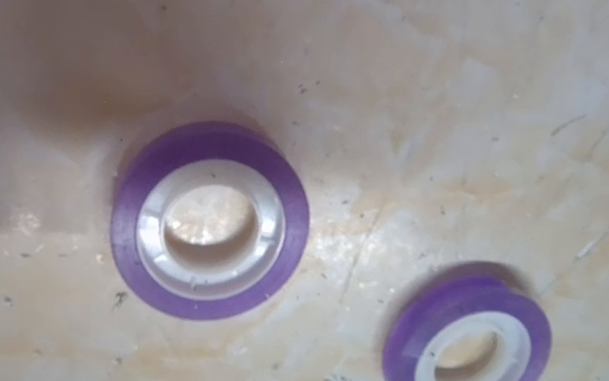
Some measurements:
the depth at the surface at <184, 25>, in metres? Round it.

0.10 m

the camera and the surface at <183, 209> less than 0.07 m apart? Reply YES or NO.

NO

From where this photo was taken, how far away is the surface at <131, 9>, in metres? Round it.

0.10 m

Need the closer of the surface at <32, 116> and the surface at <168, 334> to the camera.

the surface at <32, 116>

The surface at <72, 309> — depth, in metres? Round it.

0.12 m

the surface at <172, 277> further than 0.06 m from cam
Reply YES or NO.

YES

